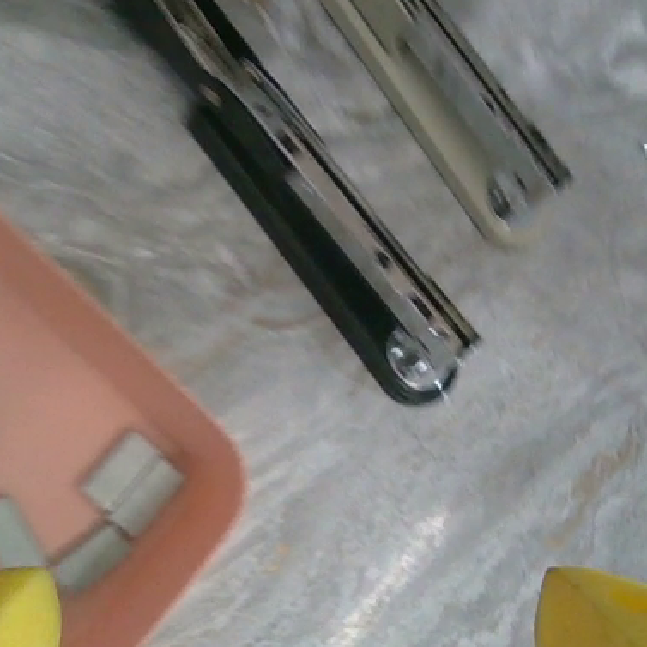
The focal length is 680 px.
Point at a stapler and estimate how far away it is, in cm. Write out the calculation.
Pixel: (495, 162)
Endpoints: (395, 106), (472, 49)
Span in the image = √((472 − 395)² + (106 − 49)²) = 96 px
True span ≈ 3.9 cm
Depth = focal length × true span ÷ span in the image = 680 × 3.9 ÷ 96 = 27.6 cm
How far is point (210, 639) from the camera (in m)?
0.236
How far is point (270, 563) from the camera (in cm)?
24.8
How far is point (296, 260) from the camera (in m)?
0.270
